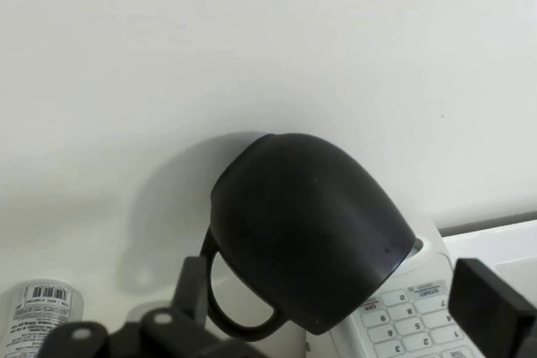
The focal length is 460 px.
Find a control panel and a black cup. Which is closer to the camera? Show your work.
Control panel: at (416, 327), depth ≈ 29.5 cm
Black cup: at (304, 224), depth ≈ 24.0 cm
Depths: 24.0 < 29.5
Answer: black cup
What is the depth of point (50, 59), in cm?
25.2
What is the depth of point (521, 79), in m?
0.30
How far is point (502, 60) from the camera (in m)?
0.29
